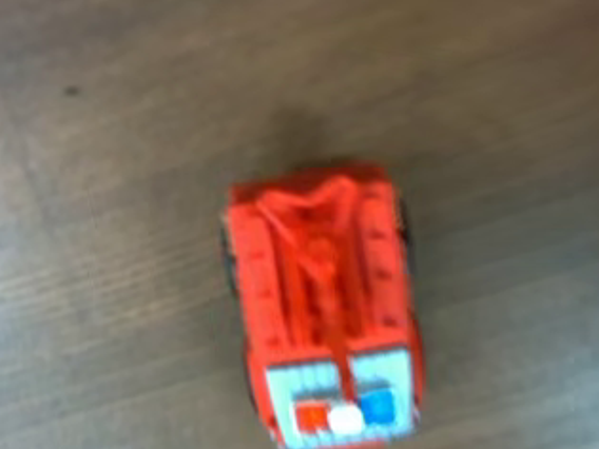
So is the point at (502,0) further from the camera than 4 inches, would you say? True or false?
true

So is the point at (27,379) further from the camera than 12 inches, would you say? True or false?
false

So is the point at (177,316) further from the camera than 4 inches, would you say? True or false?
true

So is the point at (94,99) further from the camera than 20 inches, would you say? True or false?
false

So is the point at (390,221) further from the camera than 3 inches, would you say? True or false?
true

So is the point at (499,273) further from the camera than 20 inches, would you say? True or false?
false

